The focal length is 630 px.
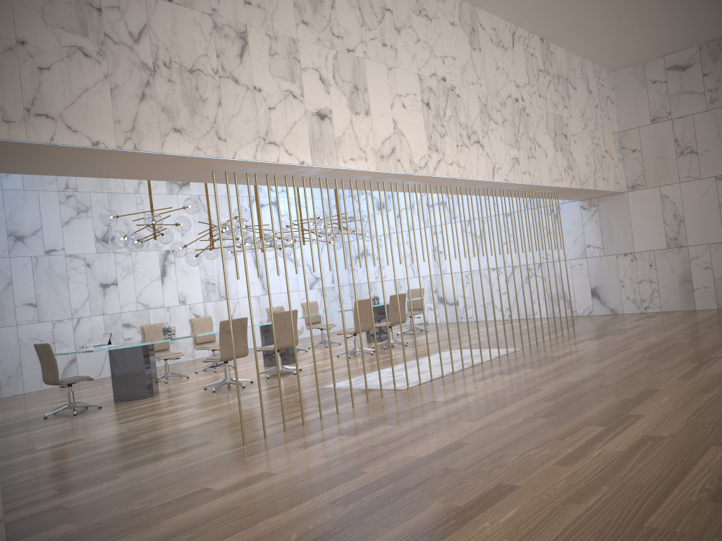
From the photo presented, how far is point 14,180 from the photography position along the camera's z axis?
11600 mm

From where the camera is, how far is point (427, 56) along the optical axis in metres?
7.81

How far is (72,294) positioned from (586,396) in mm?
10009

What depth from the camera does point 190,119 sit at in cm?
510

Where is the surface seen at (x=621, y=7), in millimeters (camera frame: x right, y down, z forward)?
(3965, -4008, 9517)

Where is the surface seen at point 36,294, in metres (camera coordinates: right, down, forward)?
(-6.07, 0.44, 11.69)

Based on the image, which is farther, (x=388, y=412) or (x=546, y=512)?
(x=388, y=412)

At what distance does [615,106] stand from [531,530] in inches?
458

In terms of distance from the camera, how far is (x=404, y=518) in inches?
135

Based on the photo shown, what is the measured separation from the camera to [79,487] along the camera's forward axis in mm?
4794

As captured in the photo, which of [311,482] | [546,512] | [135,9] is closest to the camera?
[546,512]

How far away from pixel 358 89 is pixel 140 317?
8469mm

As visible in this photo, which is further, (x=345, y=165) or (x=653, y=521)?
(x=345, y=165)

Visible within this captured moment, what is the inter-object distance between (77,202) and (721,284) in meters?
12.6

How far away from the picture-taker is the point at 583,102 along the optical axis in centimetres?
1154

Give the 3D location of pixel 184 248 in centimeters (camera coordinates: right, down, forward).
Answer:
(-297, -37, 1052)

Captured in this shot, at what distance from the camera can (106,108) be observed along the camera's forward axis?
15.0 ft

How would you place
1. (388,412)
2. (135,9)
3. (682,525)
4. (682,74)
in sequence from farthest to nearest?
(682,74) > (388,412) > (135,9) > (682,525)

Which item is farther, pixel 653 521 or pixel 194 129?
pixel 194 129

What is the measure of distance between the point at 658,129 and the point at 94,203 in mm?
11389

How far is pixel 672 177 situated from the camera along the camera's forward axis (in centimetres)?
1225

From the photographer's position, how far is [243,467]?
4826mm

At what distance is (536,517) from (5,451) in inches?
221
